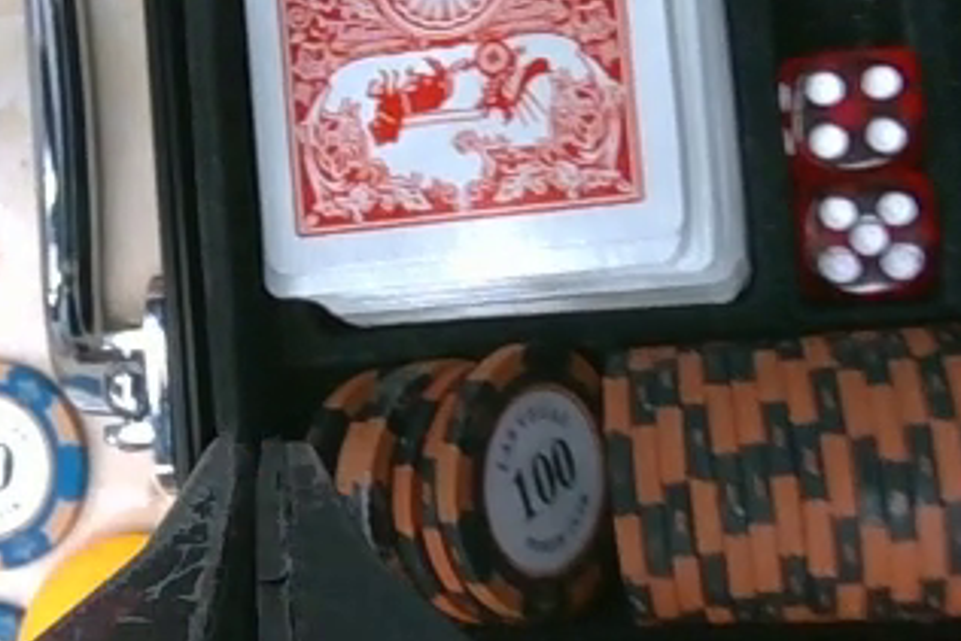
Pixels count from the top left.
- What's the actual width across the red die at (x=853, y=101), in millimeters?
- 18 mm
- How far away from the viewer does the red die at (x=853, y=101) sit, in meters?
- 0.184 m
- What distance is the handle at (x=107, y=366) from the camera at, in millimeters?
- 216 mm
